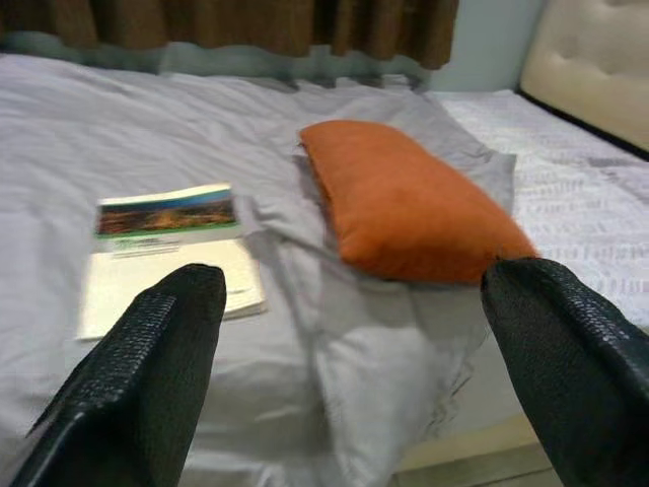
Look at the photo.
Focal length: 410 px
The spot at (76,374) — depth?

6.0 centimetres

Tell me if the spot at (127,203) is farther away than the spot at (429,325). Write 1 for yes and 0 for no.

1

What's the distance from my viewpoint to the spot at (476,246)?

42.5 centimetres

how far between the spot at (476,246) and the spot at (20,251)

53.5 centimetres

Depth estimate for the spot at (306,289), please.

46.9 centimetres

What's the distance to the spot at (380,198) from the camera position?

44.3 centimetres

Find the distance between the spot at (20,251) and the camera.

50.0 centimetres

